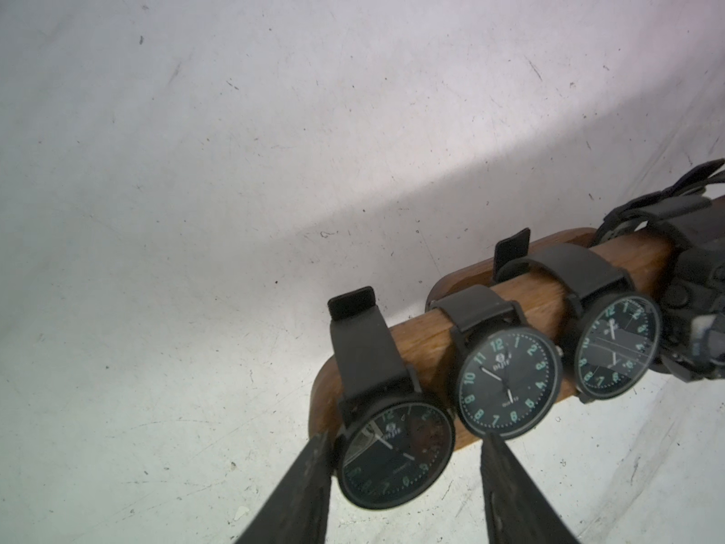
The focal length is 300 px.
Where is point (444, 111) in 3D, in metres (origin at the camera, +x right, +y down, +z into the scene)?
(0.047, -0.084, 0.166)

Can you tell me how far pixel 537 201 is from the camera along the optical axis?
168 millimetres

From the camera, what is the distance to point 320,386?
96 millimetres

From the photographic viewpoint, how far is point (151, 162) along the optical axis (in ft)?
0.568

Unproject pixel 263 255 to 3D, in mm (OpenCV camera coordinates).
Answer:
(-53, -9, 174)

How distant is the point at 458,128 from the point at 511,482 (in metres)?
0.159

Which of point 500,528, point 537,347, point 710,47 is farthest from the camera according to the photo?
point 710,47

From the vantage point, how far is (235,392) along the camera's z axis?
0.180 metres

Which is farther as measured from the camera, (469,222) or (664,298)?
(469,222)

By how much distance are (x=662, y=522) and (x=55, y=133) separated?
1.396 ft

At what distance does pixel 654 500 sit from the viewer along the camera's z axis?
0.184 m

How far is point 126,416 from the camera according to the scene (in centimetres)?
18.3

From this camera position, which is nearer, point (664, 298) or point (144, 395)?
point (664, 298)

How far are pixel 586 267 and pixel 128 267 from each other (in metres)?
0.213

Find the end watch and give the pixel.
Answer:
(395, 452)

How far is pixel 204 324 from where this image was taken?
0.584ft

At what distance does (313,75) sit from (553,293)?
15.6 cm

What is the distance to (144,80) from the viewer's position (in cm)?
17.0
